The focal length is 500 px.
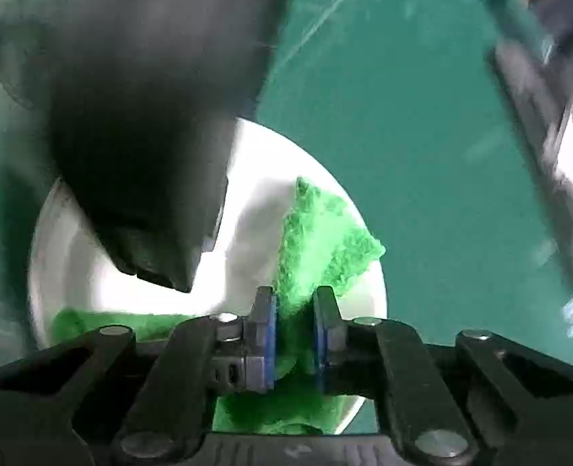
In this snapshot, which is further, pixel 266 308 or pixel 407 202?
pixel 407 202

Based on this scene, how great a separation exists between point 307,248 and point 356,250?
16 mm

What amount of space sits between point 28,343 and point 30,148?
0.07 metres

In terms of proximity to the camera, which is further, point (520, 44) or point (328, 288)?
point (520, 44)

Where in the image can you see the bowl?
(63,261)

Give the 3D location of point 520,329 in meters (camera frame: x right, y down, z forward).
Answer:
(0.139, 0.061, 0.275)

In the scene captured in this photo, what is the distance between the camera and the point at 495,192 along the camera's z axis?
307 millimetres

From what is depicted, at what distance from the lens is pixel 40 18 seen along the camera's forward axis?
0.624 ft

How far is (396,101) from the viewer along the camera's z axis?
0.944 feet

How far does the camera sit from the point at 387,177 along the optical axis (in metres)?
0.26

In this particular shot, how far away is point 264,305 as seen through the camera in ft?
0.39

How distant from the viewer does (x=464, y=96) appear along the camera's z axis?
1.078 ft

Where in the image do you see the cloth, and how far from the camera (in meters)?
(326, 241), 0.146 meters

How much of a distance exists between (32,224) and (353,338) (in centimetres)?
12.4

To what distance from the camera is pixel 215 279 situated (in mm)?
181

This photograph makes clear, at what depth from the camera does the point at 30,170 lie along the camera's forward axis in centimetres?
17.0

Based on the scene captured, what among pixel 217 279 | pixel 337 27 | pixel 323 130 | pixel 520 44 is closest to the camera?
pixel 217 279

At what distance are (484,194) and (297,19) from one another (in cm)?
15.9

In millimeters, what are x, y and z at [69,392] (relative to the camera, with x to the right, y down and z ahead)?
(-32, 25, 68)
